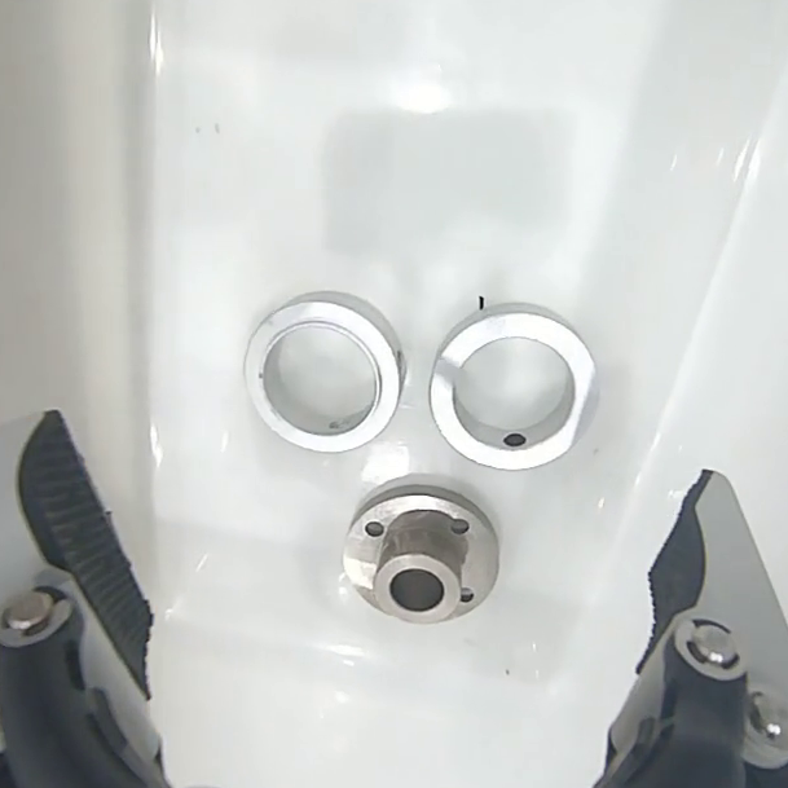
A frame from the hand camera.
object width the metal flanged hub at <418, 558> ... 5.4 cm.
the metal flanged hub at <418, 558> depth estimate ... 20.3 cm.
